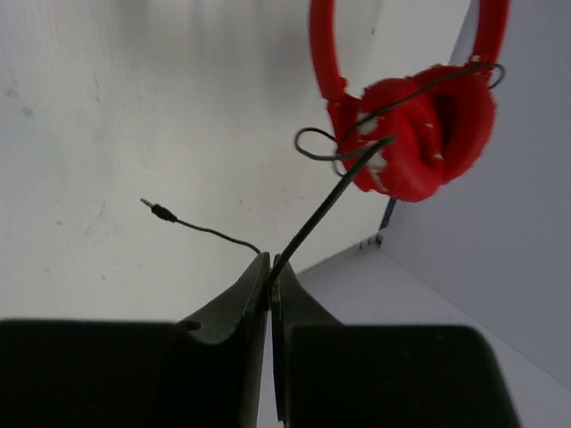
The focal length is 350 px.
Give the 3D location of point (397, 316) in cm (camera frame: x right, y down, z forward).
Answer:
(21.3, 18.5, 66.4)

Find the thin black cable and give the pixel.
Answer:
(326, 209)

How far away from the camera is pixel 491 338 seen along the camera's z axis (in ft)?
2.113

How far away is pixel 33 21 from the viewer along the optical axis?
0.227 metres

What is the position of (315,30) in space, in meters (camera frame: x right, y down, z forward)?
(0.019, -0.122, 0.225)

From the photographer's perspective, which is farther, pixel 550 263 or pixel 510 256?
pixel 510 256

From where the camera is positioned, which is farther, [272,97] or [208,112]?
[272,97]

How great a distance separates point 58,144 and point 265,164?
0.724ft

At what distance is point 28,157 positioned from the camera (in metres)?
0.265

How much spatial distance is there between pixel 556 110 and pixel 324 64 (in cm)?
43.9

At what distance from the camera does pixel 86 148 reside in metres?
0.289

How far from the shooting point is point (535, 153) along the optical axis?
52.0cm

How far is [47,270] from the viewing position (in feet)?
1.058

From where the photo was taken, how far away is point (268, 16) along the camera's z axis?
33.0 centimetres

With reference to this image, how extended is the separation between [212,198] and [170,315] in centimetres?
17.8

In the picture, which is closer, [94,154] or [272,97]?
[94,154]

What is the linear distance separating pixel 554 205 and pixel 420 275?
0.290m

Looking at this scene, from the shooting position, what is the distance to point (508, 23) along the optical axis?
19.65 inches
